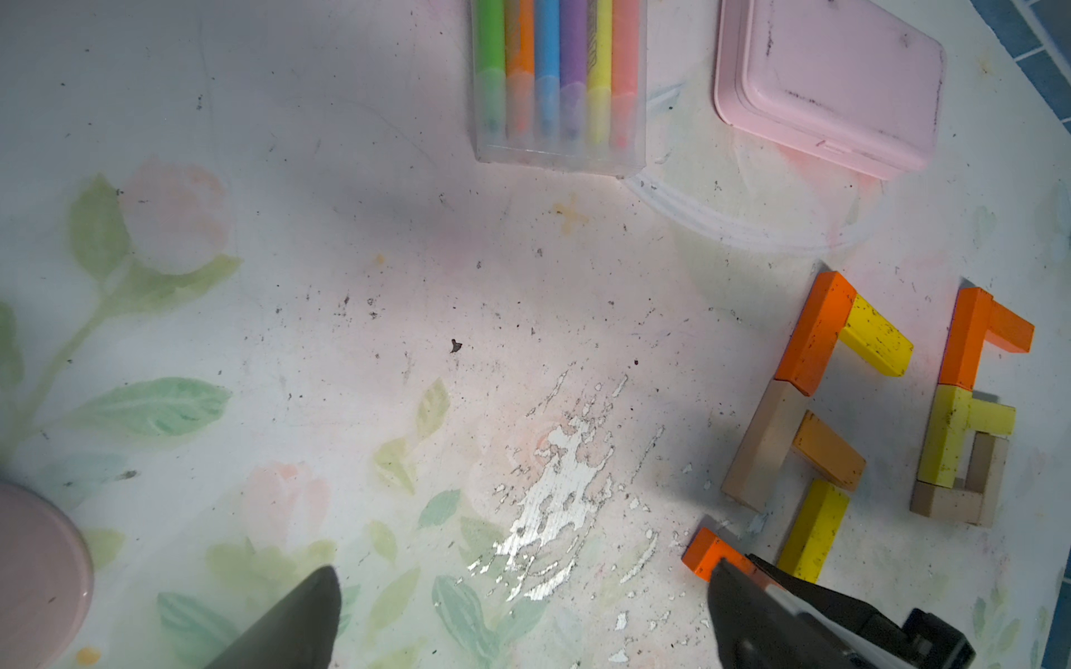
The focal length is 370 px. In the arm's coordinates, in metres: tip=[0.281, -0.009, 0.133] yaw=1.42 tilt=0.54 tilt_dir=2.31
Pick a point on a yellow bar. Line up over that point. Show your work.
Yellow bar: pixel (876, 340)
Where the gripper would land: (446, 441)
Gap right in the picture ≈ 0.341 m
Gap up in the picture ≈ 0.050 m
Picture right, in the arm's axes = (cos(yaw), sin(yaw)) = (cos(1.42), sin(1.42)) = (0.150, 0.989)
Picture up, in the arm's axes = (-sin(yaw), cos(yaw)) = (-0.989, 0.150)
Move = gap right × picture right + gap up × picture up = 0.341 × (0.150, 0.989) + 0.050 × (-0.989, 0.150) = (0.002, 0.345) m
New position = tip + move = (0.281, -0.009) + (0.002, 0.345) = (0.283, 0.336) m
Distance to move = √(0.002² + 0.345²) = 0.345 m
Lined up before the move (within 0.02 m)? 0.345 ≥ 0.02, so no
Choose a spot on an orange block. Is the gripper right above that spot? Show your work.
Orange block: pixel (831, 298)
Where the gripper would land: (446, 441)
Gap right in the picture ≈ 0.284 m
Gap up in the picture ≈ 0.080 m
Picture right, in the arm's axes = (cos(yaw), sin(yaw)) = (cos(1.42), sin(1.42)) = (0.150, 0.989)
Picture up, in the arm's axes = (-sin(yaw), cos(yaw)) = (-0.989, 0.150)
Move = gap right × picture right + gap up × picture up = 0.284 × (0.150, 0.989) + 0.080 × (-0.989, 0.150) = (-0.037, 0.293) m
New position = tip + move = (0.281, -0.009) + (-0.037, 0.293) = (0.244, 0.284) m
Distance to move = √((-0.037)² + 0.293²) = 0.295 m
Lined up (within 0.02 m)? 0.295 ≥ 0.02, so no
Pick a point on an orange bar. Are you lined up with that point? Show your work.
Orange bar: pixel (820, 444)
Where the gripper would land: (446, 441)
Gap right in the picture ≈ 0.285 m
Gap up in the picture ≈ -0.025 m
Picture right, in the arm's axes = (cos(yaw), sin(yaw)) = (cos(1.42), sin(1.42)) = (0.150, 0.989)
Picture up, in the arm's axes = (-sin(yaw), cos(yaw)) = (-0.989, 0.150)
Move = gap right × picture right + gap up × picture up = 0.285 × (0.150, 0.989) + (-0.025) × (-0.989, 0.150) = (0.067, 0.278) m
New position = tip + move = (0.281, -0.009) + (0.067, 0.278) = (0.348, 0.269) m
Distance to move = √(0.067² + 0.278²) = 0.286 m
Lined up (within 0.02 m)? 0.286 ≥ 0.02, so no
